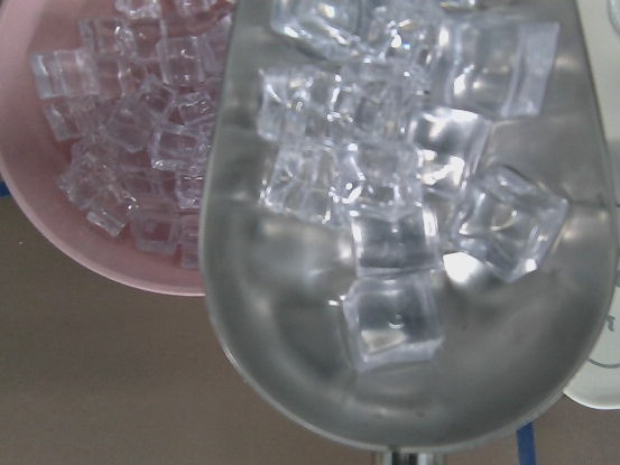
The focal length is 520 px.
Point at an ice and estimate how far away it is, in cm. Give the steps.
Location: (507, 223)
Edge pixels: (459, 198), (549, 248)
Size in pixels = √((549 − 459)² + (248 − 198)²) = 103 px
Physical size ≈ 2.8 cm
Distance from the camera = focal length × physical size ÷ size in pixels = 520 × 2.8 ÷ 103 = 14.1 cm
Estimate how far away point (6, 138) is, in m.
0.244
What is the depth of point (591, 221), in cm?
15.5
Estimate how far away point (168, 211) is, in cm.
26.3
